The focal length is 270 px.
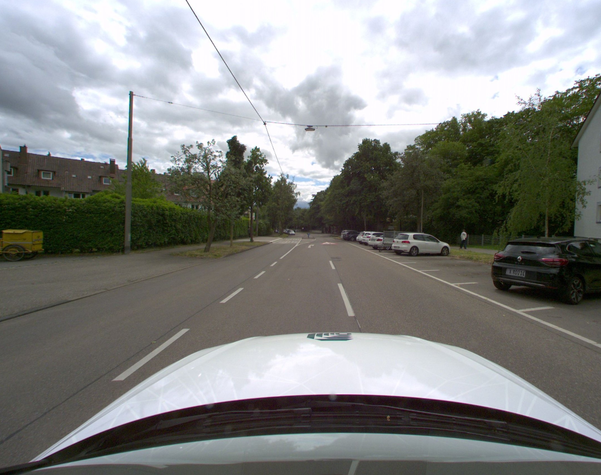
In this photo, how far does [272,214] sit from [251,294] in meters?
54.2

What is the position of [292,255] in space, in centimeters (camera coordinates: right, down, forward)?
(-47, 110, 1674)

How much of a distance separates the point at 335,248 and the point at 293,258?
27.9 ft

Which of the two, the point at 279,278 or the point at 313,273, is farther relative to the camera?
the point at 313,273

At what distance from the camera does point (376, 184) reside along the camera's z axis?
34879 millimetres

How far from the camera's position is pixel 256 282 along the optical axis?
833 cm

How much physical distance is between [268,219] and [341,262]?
168ft

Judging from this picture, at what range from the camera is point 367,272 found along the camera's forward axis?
9.72 metres

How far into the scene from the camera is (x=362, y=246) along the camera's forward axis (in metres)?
25.7

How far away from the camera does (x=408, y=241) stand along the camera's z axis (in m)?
16.5

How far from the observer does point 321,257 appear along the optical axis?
1576 cm

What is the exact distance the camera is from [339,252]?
18.8 metres

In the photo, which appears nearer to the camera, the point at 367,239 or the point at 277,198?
the point at 367,239

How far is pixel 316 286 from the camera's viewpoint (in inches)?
295

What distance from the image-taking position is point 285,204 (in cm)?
5870

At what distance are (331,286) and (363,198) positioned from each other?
30.4 metres

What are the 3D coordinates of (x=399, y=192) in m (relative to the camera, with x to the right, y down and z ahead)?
(9.84, -4.38, 26.11)

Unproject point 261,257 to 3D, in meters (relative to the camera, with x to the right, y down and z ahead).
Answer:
(-2.25, 1.14, 16.16)

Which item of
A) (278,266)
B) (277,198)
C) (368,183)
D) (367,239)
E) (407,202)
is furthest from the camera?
(277,198)

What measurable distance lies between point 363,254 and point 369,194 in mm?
20051

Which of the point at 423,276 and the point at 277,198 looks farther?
the point at 277,198

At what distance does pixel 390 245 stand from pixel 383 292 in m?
13.6

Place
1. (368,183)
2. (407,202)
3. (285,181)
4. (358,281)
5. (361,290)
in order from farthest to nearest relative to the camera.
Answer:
(285,181) → (368,183) → (407,202) → (358,281) → (361,290)
